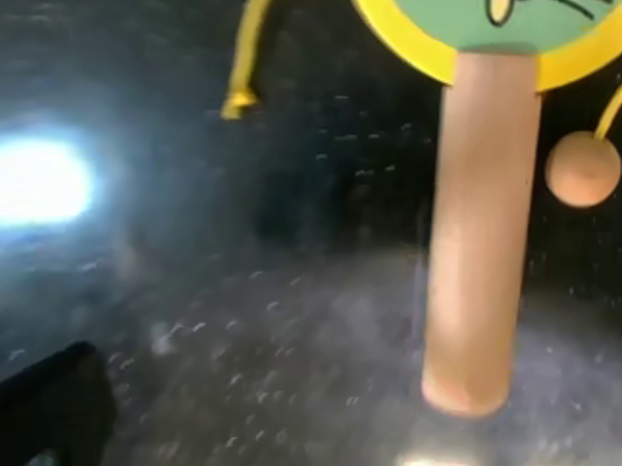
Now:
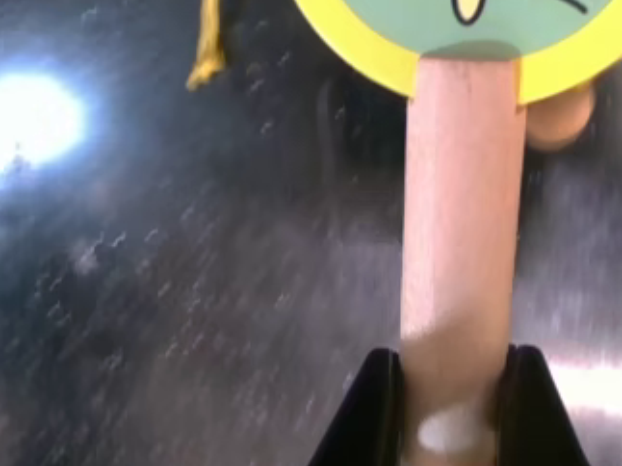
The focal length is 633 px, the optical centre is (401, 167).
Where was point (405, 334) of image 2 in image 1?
moved
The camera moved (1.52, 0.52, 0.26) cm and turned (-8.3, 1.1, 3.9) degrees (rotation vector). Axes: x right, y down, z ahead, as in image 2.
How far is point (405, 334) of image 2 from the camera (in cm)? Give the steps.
Match in image 1: it moved, so can't triangulate
Depth by eye: about 8.7 cm
